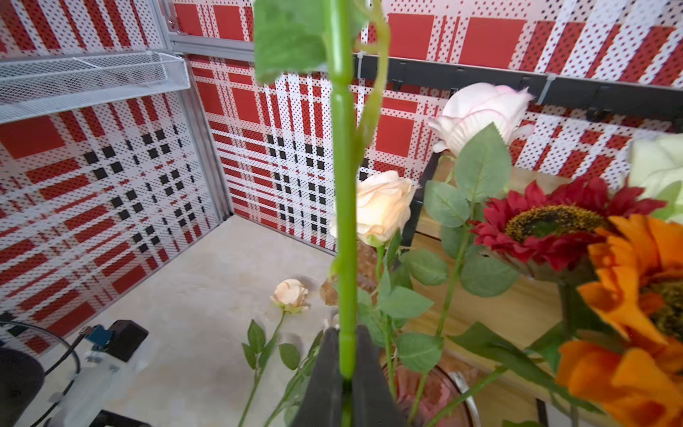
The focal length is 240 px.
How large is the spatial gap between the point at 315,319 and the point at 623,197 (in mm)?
509

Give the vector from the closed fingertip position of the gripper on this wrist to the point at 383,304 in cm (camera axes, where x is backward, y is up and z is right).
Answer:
(-12.7, -3.2, 3.6)

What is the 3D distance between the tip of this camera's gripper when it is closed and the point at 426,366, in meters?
0.168

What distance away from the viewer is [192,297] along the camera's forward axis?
55.7 centimetres

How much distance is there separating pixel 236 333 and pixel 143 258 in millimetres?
360

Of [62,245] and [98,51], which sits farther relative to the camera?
[62,245]

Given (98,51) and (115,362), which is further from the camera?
(98,51)

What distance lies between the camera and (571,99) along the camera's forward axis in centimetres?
29.7

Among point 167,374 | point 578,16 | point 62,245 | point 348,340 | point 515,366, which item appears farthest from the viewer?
point 62,245

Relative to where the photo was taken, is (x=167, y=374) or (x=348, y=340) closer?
(x=348, y=340)

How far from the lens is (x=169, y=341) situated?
18.88 inches

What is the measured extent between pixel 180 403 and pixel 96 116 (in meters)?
0.527

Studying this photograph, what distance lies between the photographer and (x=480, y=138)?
0.193m

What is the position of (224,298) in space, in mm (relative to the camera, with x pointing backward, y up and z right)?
(-558, -193, -279)

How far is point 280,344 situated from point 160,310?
30.1 centimetres

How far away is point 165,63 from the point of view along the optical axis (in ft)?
1.539

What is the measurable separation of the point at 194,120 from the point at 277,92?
276 mm

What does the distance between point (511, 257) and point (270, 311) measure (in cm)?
50.9

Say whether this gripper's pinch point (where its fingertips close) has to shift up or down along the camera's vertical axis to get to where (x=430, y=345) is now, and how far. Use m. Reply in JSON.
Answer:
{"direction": "down", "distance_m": 0.066}

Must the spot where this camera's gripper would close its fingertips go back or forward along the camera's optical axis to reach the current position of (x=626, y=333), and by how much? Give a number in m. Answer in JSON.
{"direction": "back", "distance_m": 0.020}

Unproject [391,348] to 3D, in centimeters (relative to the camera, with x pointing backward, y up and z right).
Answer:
(-24.9, -13.4, 5.0)

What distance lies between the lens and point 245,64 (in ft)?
1.697

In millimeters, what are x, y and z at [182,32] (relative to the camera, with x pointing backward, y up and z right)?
(-519, 361, -351)

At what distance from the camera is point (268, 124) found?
1.898ft

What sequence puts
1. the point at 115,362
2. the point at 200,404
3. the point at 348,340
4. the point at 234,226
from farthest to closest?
1. the point at 234,226
2. the point at 200,404
3. the point at 115,362
4. the point at 348,340

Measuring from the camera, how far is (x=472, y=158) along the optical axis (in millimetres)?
202

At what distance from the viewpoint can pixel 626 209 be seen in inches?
4.98
